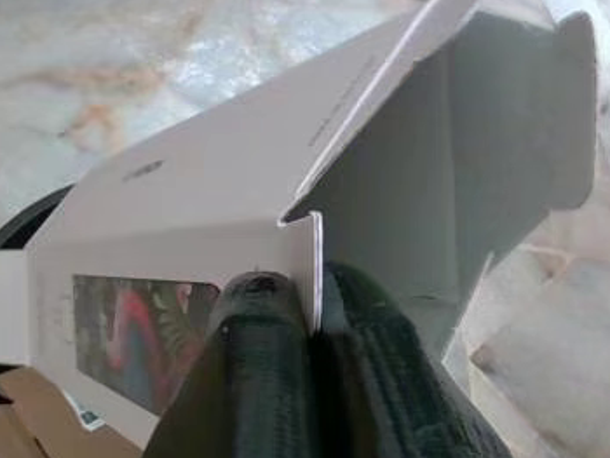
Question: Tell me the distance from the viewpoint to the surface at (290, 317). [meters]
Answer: 0.078 meters.

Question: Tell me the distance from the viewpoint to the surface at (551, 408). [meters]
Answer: 0.874 meters.

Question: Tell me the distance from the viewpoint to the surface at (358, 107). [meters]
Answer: 0.132 meters.

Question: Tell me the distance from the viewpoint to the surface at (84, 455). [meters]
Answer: 0.546 meters.

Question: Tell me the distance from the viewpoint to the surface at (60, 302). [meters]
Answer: 0.250 meters.

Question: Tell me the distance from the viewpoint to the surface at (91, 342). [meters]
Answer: 0.217 meters.

